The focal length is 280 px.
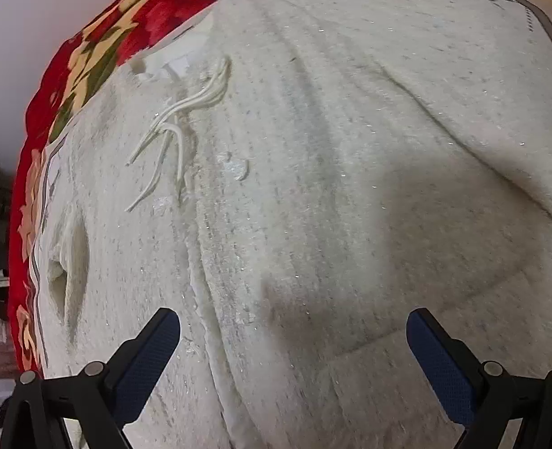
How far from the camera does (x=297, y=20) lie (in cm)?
18.3

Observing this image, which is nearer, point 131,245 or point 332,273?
point 332,273

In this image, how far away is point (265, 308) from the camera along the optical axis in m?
0.150

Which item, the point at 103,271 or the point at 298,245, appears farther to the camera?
the point at 103,271

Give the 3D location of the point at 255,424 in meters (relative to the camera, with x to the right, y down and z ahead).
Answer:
(-0.015, 0.122, 0.135)

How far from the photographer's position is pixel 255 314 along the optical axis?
0.152 metres

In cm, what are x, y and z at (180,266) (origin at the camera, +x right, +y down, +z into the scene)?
(-6.7, 2.9, 18.2)

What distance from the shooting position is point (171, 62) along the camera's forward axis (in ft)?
0.813

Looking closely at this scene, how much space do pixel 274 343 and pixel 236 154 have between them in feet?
0.400

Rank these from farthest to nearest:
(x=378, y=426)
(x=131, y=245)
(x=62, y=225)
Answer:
1. (x=62, y=225)
2. (x=131, y=245)
3. (x=378, y=426)

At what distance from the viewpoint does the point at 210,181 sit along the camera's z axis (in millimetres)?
185

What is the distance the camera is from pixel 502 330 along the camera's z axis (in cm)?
10.0

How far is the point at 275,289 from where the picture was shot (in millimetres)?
151

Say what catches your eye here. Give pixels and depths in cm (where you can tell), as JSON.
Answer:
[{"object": "white knitted garment", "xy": [334, 194], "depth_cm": 14.8}, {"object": "plain wall", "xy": [20, 14]}, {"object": "red floral blanket", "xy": [118, 27], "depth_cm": 41.2}]

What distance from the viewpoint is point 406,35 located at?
0.145 metres

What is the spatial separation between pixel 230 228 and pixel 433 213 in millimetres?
120

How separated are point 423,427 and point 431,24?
0.866 feet

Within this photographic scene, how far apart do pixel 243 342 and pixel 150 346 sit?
78 millimetres
